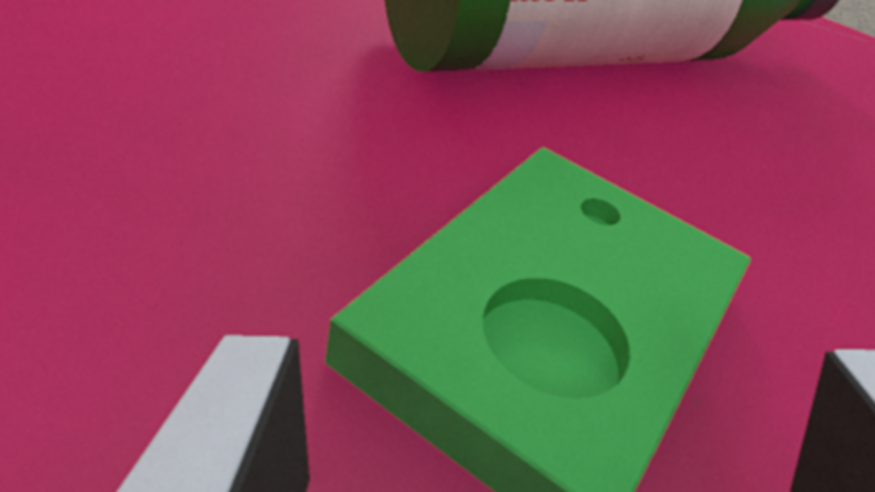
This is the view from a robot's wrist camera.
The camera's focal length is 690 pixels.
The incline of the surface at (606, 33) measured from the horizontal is 78 degrees.
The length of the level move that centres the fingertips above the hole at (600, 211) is 6.9 centimetres.
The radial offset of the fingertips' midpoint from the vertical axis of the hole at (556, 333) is 3.0 centimetres.
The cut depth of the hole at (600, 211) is 0.5 centimetres.
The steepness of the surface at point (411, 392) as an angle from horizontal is 90 degrees.
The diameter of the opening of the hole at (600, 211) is 0.9 centimetres.
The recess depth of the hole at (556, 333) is 0.6 centimetres.
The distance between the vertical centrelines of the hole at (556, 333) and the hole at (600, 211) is 4.0 centimetres.
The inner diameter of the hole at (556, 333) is 2.7 centimetres.
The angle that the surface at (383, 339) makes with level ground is 0 degrees.
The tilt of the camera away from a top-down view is 48 degrees.
